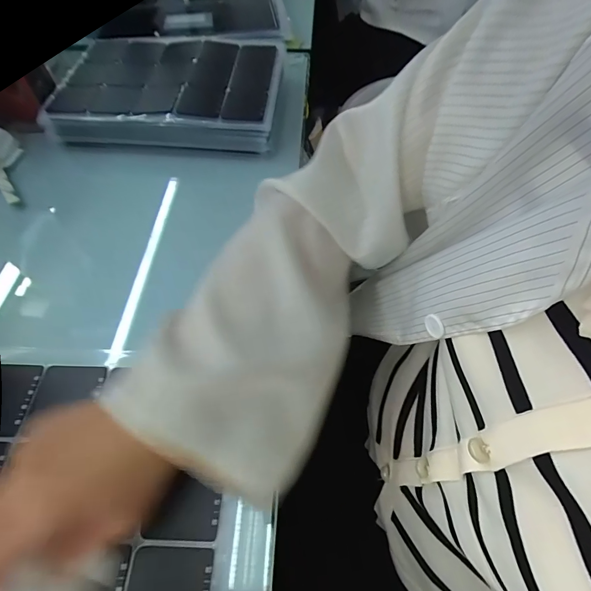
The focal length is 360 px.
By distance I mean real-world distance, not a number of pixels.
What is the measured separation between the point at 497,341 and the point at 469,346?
0.85 inches

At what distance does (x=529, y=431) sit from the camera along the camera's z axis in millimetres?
177

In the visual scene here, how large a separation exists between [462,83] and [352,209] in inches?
3.94

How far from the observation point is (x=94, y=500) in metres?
0.192

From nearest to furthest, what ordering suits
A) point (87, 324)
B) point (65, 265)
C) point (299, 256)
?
point (299, 256), point (65, 265), point (87, 324)

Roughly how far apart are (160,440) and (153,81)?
48.7 cm

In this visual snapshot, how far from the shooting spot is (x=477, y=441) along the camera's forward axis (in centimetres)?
20.8

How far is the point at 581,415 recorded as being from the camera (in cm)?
16.2

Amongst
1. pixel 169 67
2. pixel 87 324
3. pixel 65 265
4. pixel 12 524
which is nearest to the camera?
pixel 12 524

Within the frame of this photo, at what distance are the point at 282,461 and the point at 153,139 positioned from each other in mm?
393

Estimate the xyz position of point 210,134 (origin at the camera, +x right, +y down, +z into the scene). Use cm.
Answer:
(-9.9, -18.7, 41.4)

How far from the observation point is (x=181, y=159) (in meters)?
0.449

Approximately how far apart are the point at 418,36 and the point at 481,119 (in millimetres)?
864

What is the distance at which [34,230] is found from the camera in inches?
36.37

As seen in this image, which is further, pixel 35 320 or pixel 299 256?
pixel 35 320

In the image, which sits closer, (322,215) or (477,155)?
(477,155)

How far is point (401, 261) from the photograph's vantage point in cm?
30.8

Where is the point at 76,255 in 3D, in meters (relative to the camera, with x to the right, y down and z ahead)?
(-0.641, -0.115, 1.039)

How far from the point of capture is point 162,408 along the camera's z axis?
0.682 ft

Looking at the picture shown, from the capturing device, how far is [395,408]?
0.360 m

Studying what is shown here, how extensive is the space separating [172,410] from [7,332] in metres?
1.446

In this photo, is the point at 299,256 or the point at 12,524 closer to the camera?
the point at 12,524

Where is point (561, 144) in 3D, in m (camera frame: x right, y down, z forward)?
(0.133, -0.076, 0.178)
